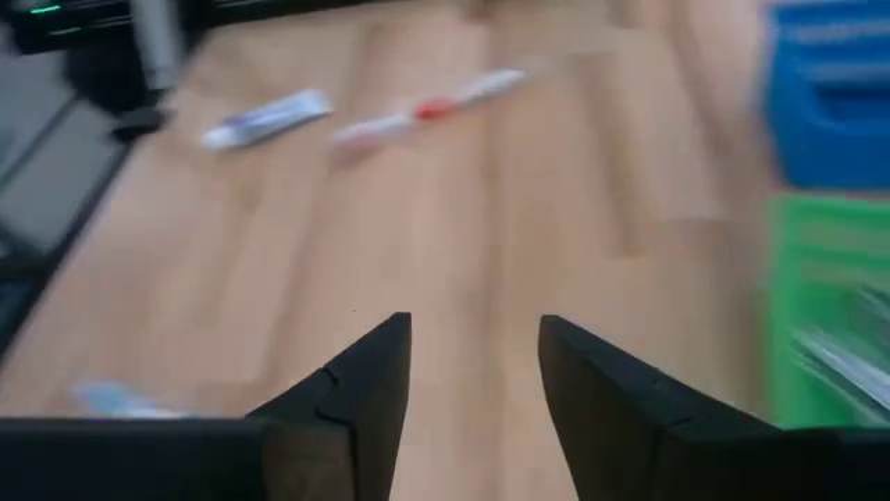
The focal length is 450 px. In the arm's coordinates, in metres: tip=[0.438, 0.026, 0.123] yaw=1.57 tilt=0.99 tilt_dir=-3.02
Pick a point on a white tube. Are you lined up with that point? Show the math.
White tube: pixel (264, 118)
Spot straight below the gripper: (514, 449)
Offset right in the image ≈ -0.182 m
Offset up in the image ≈ 0.259 m
Image right, in the arm's axes = (cos(yaw), sin(yaw)) = (cos(1.57), sin(1.57)) = (0.001, 1.000)
Image up, in the arm's axes = (-sin(yaw), cos(yaw)) = (-1.000, 0.001)
Move = offset right · image right + offset up · image up = -0.182 · (0.001, 1.000) + 0.259 · (-1.000, 0.001) = (-0.259, -0.182) m
Target = tip + move = (0.438, 0.026) + (-0.259, -0.182) = (0.179, -0.156) m
Distance to move = √((-0.259)² + (-0.182)²) = 0.317 m
Lined up (within 0.02 m)? 0.317 ≥ 0.02, so no
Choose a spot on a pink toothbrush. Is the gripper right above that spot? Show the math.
Pink toothbrush: pixel (433, 103)
Spot straight below the gripper: (514, 449)
Offset right in the image ≈ -0.040 m
Offset up in the image ≈ 0.254 m
Image right, in the arm's axes = (cos(yaw), sin(yaw)) = (cos(1.57), sin(1.57)) = (0.001, 1.000)
Image up, in the arm's axes = (-sin(yaw), cos(yaw)) = (-1.000, 0.001)
Move = offset right · image right + offset up · image up = -0.040 · (0.001, 1.000) + 0.254 · (-1.000, 0.001) = (-0.254, -0.040) m
Target = tip + move = (0.438, 0.026) + (-0.254, -0.040) = (0.184, -0.014) m
Distance to move = √((-0.254)² + (-0.040)²) = 0.257 m
Lined up (within 0.02 m)? 0.257 ≥ 0.02, so no
